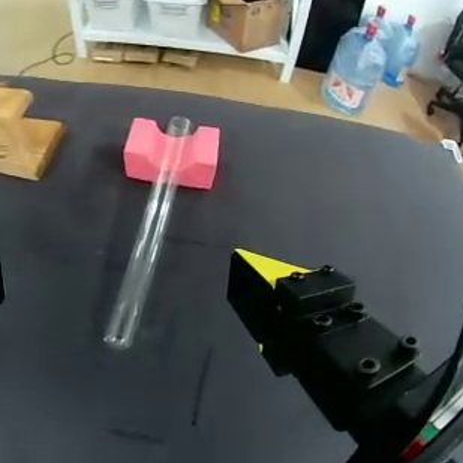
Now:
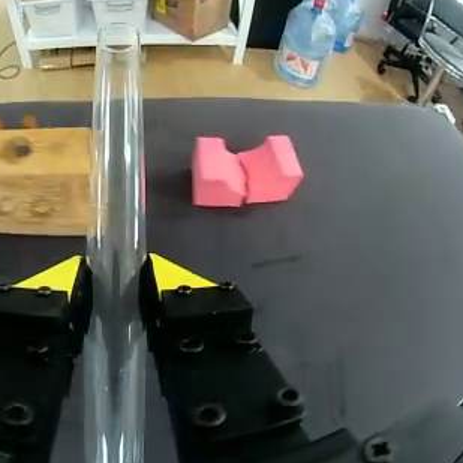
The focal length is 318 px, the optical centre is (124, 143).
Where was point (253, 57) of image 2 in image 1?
[303, 78]
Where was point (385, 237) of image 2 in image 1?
[320, 255]
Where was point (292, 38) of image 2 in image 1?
[340, 63]
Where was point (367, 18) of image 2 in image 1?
[424, 55]
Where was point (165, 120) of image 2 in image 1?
[130, 104]
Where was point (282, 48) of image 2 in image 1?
[330, 72]
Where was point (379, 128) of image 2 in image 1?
[358, 147]
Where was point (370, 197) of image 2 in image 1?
[316, 210]
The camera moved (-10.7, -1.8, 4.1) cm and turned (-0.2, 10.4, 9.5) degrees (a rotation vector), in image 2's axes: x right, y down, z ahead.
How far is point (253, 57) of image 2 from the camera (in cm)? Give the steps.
In image 1: (303, 78)
Lens distortion: too large to triangulate
Depth ≈ 164.5 cm
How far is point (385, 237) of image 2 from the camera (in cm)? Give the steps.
In image 1: (320, 255)
Lens distortion: too large to triangulate
Depth ≈ 21.5 cm
